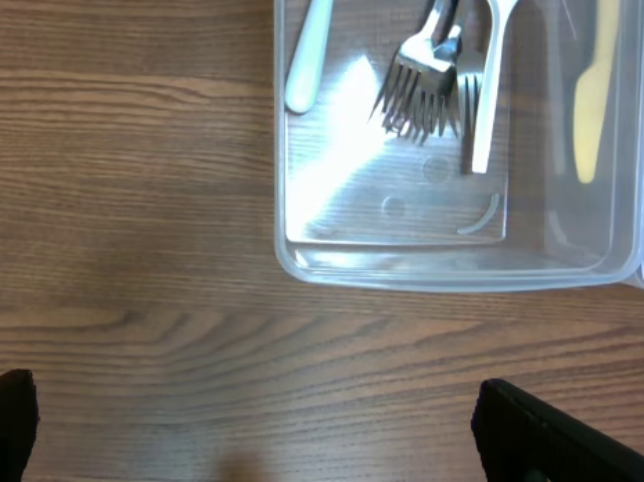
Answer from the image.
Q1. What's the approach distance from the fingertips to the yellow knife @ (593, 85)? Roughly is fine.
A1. 10 in

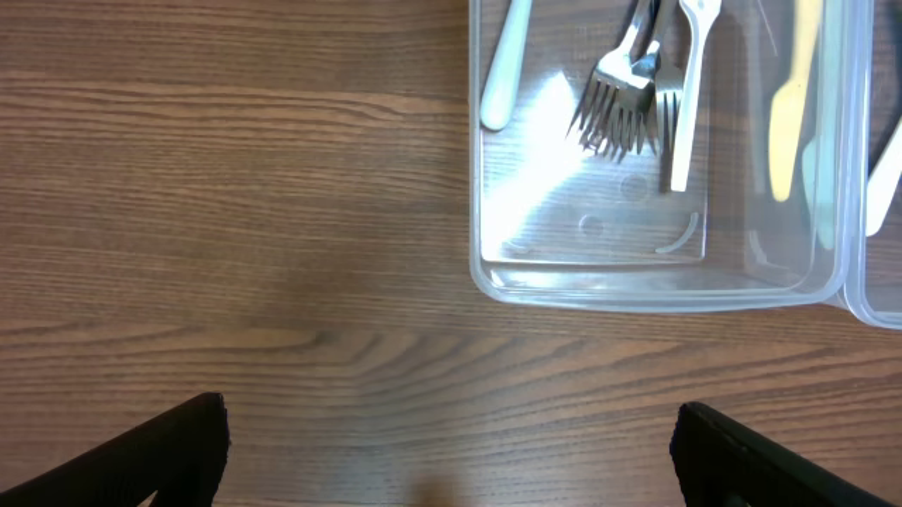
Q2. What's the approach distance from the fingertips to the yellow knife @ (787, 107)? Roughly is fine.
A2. 10 in

